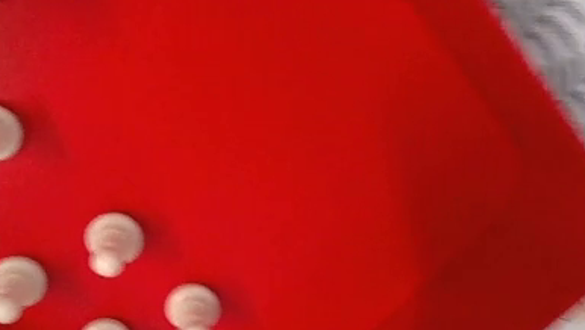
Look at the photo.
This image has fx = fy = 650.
distance camera to pixel [497, 189] ... 22 centimeters.
Distance (pixel [158, 173], pixel [497, 189]) ... 11 centimeters.
depth at pixel [443, 232] ... 22 centimeters.
distance from pixel [370, 109] to pixel [417, 258] ... 5 centimeters.
range pixel [285, 124] to pixel [443, 232] ... 7 centimeters.
pixel [397, 233] observed depth ... 21 centimeters.
pixel [285, 124] camera range ... 20 centimeters.
pixel [158, 173] distance from viewpoint ... 19 centimeters.
